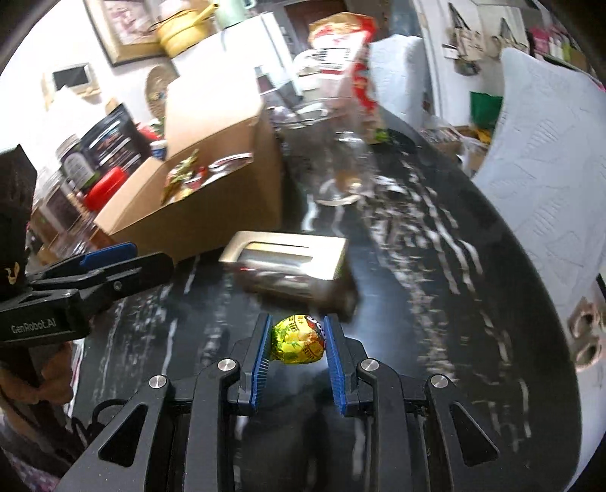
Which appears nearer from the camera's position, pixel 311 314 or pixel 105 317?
pixel 311 314

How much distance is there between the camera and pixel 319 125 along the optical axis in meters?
0.18

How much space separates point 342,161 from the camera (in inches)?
8.28

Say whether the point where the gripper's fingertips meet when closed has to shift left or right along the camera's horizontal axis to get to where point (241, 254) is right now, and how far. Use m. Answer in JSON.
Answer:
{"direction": "left", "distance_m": 0.047}

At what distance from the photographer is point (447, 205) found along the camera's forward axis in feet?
0.68

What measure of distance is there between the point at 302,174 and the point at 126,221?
27.6 cm

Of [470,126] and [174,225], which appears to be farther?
[470,126]

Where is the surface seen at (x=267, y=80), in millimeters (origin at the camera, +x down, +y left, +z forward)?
(-490, 86, 500)

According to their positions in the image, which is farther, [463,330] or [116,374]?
[116,374]

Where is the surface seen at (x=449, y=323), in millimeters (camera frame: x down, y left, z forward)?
(47, -109, 139)

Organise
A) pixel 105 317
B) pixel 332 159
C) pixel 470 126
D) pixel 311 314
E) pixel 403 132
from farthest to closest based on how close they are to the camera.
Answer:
1. pixel 470 126
2. pixel 403 132
3. pixel 105 317
4. pixel 332 159
5. pixel 311 314

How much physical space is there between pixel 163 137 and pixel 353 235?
0.46 m

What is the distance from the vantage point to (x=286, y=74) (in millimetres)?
624

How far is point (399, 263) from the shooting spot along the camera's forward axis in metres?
0.19

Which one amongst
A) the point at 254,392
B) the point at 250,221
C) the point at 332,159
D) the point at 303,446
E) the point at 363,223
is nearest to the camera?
the point at 254,392

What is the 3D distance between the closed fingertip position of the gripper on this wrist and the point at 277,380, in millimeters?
62

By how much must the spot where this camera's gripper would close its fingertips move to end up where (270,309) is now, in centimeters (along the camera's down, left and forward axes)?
(0.8, 2.6, 6.9)

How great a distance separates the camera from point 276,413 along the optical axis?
0.453 feet

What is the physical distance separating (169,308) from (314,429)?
0.21 meters

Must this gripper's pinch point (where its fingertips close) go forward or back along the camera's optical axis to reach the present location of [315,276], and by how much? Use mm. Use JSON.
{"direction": "forward", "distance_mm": 22}

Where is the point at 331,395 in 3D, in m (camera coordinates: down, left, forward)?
(0.092, -0.022, 0.137)

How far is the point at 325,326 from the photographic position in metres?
0.11

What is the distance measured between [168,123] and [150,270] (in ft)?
1.56

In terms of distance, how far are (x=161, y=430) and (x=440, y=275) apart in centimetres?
20.0

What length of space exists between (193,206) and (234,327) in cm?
13.1

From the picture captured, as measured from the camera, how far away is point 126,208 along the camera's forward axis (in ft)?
0.95

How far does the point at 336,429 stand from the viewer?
12.0 cm
